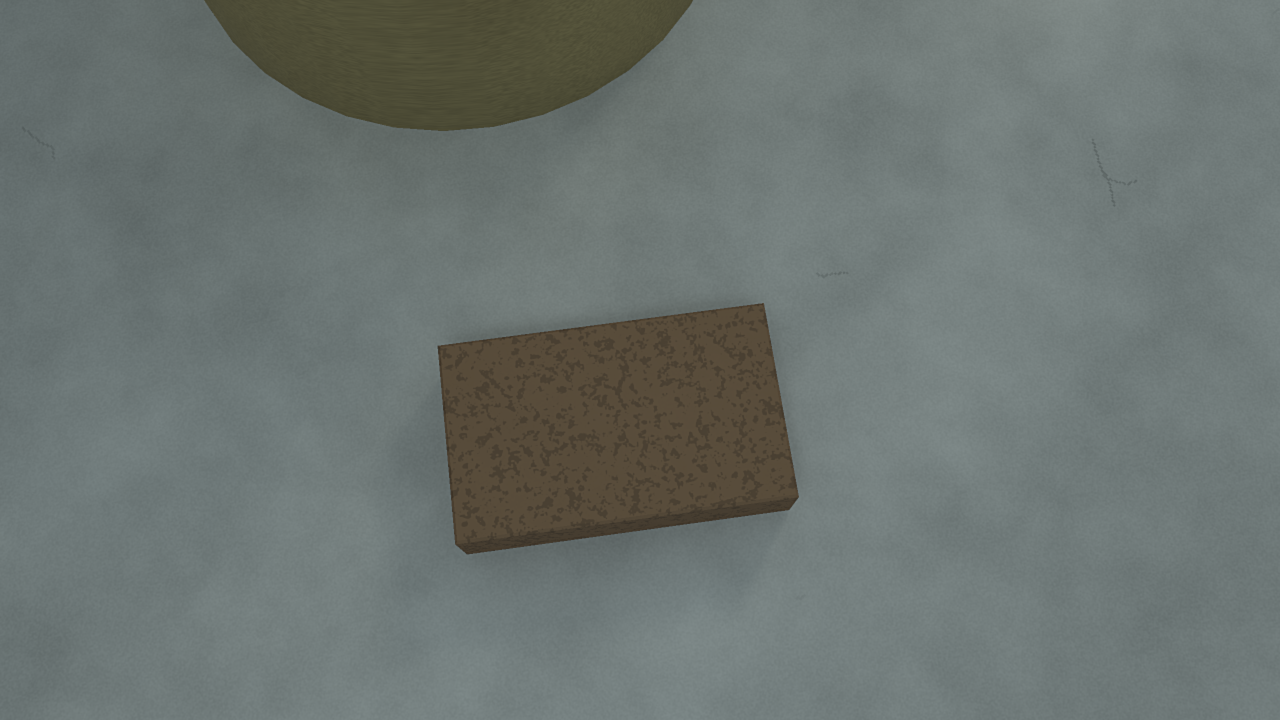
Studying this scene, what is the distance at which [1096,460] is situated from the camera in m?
0.34

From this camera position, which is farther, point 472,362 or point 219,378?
point 219,378

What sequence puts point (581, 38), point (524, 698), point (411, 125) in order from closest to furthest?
point (524, 698), point (581, 38), point (411, 125)

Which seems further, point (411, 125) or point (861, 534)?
point (411, 125)

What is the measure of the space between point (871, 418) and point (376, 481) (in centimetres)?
15.4

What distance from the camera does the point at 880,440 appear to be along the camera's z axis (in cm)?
34.6

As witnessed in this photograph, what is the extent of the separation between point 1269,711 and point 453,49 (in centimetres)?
30.4

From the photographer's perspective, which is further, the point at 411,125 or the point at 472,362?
the point at 411,125

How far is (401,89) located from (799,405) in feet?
0.52

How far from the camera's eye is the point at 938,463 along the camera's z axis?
0.34 metres

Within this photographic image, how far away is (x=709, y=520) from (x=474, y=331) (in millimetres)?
95

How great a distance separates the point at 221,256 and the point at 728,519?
0.603 ft

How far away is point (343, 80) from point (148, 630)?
17.7 cm

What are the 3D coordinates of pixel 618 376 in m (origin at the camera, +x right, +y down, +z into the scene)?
(-0.006, 0.005, 0.328)

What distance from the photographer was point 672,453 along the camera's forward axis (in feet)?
1.05

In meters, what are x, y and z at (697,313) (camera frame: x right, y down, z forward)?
(0.017, -0.014, 0.333)

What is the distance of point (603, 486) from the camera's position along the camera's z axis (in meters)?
0.32

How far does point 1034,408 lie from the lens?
1.146 ft

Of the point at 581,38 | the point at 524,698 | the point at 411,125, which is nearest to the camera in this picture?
the point at 524,698

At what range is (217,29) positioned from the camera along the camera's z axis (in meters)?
0.39

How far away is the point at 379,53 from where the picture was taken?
33.2cm

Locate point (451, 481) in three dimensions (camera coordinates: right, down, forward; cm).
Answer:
(-5.4, 3.4, 31.9)

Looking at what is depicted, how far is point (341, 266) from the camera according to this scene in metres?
0.36
